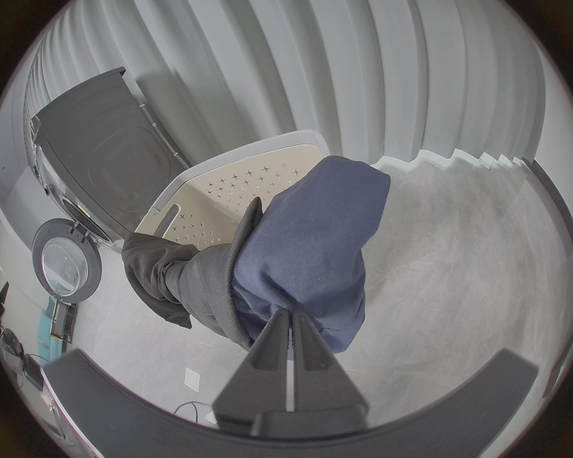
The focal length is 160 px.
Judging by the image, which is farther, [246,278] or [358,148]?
[358,148]

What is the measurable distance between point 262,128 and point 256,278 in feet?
2.247

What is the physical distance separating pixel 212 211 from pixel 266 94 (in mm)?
460

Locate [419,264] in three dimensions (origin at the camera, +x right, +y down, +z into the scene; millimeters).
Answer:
(379, 101, 352)

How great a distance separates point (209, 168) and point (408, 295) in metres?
0.589

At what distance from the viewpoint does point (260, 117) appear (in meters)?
0.545

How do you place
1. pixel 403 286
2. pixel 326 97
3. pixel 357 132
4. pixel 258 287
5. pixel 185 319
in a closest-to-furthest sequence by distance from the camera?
pixel 258 287
pixel 185 319
pixel 403 286
pixel 326 97
pixel 357 132

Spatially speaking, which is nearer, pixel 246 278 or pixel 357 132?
pixel 246 278

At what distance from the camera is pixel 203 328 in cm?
43.9

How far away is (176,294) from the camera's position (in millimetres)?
155

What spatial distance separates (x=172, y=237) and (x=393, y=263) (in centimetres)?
59.3

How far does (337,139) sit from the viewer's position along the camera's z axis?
1.986 feet

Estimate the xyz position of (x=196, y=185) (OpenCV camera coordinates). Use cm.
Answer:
(-23.7, -11.6, 36.6)

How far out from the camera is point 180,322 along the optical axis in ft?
0.785

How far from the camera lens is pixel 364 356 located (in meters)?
0.274

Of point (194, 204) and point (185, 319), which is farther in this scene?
point (194, 204)

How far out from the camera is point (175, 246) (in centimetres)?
21.7

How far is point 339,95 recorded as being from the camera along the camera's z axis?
0.459m

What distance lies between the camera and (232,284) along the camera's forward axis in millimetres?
90

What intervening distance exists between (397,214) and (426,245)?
145 millimetres

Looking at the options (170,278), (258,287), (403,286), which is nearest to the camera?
(258,287)

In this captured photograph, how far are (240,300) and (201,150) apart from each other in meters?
0.799

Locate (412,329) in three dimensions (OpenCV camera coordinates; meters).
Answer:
(0.305, 0.243, 0.266)
